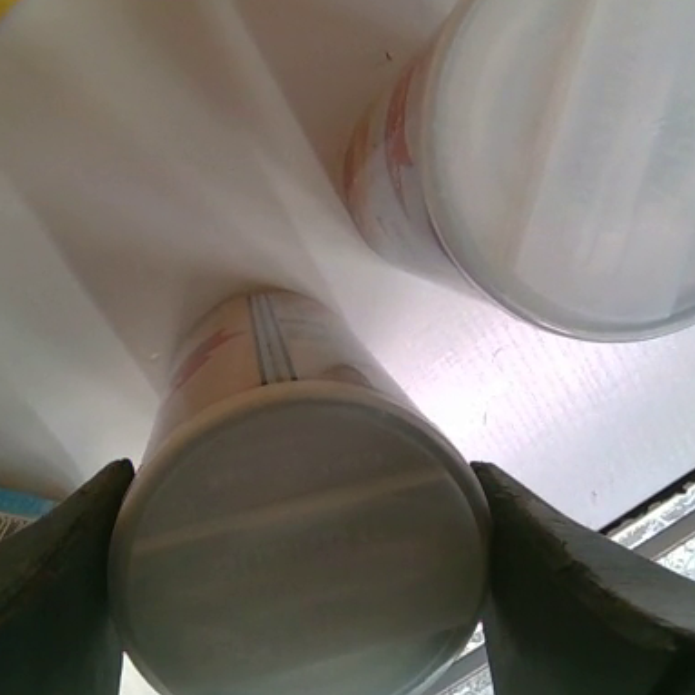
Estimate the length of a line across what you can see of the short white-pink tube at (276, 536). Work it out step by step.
Actual size ~ 6.3 cm
Edge pixels: (134, 663), (418, 410)
Size in pixels = sqrt((418 - 134)**2 + (663 - 410)**2) = 380 px
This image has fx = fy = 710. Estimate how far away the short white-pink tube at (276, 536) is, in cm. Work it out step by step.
Depth = focal length * actual size / size in pixels = 710 * 6.3 / 380 = 11.8 cm
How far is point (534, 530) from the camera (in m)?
0.107
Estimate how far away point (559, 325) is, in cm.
11.4
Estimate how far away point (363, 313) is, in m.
0.232
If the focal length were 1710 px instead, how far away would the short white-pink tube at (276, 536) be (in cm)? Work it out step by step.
Depth = focal length * actual size / size in pixels = 1710 * 6.3 / 380 = 28.4 cm
